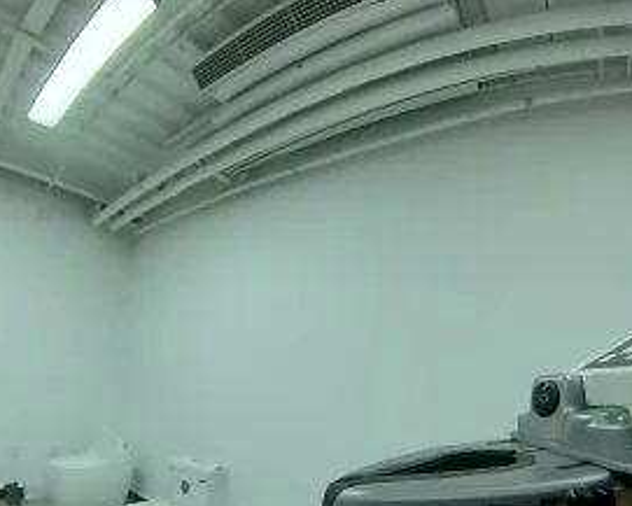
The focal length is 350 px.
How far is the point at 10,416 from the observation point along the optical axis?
1958 millimetres

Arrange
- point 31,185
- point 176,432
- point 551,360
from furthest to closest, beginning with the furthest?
1. point 31,185
2. point 176,432
3. point 551,360

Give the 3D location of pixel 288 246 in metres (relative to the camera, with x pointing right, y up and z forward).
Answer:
(-0.174, 0.047, 2.266)

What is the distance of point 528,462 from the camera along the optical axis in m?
0.121

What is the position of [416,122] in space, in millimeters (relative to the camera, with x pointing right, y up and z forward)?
(569, 752, 2067)

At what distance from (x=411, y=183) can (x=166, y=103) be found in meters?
1.678

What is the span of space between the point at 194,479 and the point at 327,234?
5.184ft

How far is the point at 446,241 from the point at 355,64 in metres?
1.013

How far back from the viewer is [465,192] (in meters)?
1.822

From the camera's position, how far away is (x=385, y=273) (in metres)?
1.864

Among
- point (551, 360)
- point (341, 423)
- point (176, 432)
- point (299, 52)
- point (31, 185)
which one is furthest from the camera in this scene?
point (31, 185)

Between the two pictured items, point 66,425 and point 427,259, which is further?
point 66,425

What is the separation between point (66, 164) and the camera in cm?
275.9

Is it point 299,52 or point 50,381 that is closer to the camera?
point 299,52

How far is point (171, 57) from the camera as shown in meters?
1.978

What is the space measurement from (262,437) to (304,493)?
422 mm

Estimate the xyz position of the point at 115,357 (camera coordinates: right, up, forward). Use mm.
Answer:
(-1912, -923, 2902)

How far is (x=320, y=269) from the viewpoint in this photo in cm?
207.2

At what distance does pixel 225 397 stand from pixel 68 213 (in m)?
2.371

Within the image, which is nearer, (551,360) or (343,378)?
(551,360)

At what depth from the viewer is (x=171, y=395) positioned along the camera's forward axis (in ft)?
7.644

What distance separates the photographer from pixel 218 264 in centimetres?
255.1

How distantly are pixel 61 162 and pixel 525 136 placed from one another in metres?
3.378
